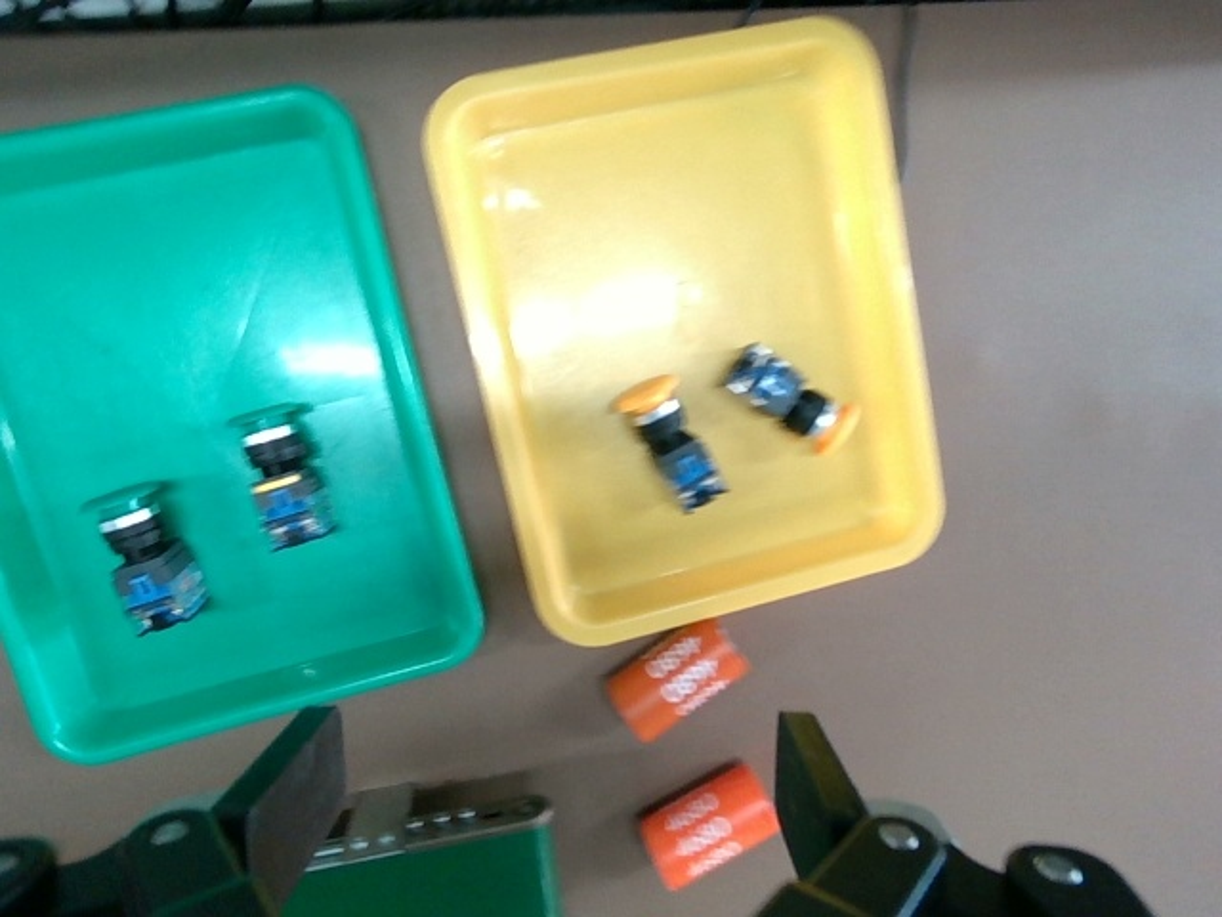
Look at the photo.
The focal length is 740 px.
Going straight from the yellow tray near (659,209) to the green tray near (197,277) covers 27.0 cm.
To fit around the yellow tray near (659,209), the fingers should spread 26.7 cm.
The depth of the green tray near (197,277) is 41.5 cm.
